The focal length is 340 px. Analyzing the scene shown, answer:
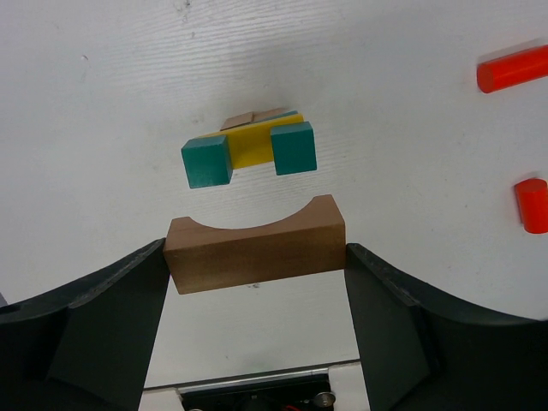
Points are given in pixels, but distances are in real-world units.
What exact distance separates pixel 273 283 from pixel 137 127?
0.21 metres

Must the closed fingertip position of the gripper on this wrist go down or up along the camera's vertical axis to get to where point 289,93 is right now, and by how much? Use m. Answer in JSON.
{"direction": "up", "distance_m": 0.117}

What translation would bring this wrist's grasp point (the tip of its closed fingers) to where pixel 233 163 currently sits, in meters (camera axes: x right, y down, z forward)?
(-0.019, -0.049, 0.073)

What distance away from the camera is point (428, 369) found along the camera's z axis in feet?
0.23

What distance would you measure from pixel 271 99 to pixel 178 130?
3.45 inches

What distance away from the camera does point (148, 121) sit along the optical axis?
296 millimetres

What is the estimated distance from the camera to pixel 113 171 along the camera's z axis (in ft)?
1.03

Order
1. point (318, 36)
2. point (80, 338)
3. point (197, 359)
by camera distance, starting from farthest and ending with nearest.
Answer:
point (197, 359) → point (318, 36) → point (80, 338)

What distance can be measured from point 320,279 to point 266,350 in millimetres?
124

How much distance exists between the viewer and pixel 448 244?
1.149ft

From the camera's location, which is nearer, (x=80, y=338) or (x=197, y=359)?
(x=80, y=338)

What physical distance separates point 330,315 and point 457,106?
0.834ft

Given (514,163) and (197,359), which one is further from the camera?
(197,359)

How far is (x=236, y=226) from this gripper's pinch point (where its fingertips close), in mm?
194

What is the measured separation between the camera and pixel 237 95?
0.29 meters

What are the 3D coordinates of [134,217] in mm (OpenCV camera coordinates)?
(-137, 6, 336)

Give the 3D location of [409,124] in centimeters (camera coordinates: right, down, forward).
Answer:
(12.4, -7.7, 29.7)

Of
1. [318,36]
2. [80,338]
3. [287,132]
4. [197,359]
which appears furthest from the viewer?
[197,359]

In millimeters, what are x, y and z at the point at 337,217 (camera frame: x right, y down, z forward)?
(27, 3, 137)

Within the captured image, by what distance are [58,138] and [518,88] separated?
0.41 m

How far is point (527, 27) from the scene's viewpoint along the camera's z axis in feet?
0.87

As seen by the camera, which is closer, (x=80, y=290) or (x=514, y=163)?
(x=80, y=290)

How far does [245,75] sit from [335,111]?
83 mm

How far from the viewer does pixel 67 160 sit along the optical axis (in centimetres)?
31.1

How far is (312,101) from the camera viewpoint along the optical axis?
28.9 cm

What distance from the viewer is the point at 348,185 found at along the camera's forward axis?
0.32 metres

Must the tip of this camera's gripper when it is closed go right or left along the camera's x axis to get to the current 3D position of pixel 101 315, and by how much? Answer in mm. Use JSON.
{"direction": "left", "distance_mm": 40}
